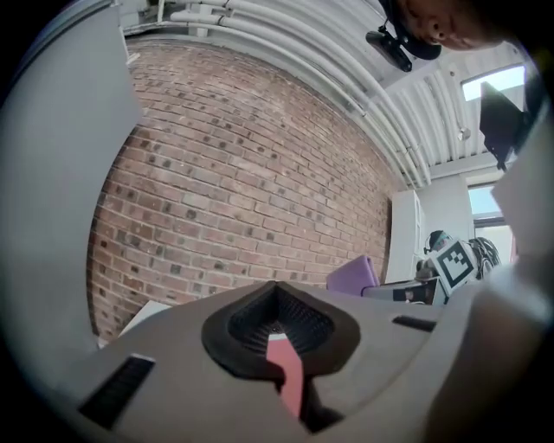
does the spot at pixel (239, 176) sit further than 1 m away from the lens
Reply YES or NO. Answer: NO
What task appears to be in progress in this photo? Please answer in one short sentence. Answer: The specific task is unclear, although a dark holder with a reddish strip in it is positioned in front of the camera.
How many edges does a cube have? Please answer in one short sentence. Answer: A cube has twelve edges.
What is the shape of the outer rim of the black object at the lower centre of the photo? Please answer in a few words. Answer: Angular, roughly polygonal
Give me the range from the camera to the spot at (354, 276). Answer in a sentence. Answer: I'd say 0.218 m.
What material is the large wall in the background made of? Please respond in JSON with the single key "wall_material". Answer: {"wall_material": "brick"}
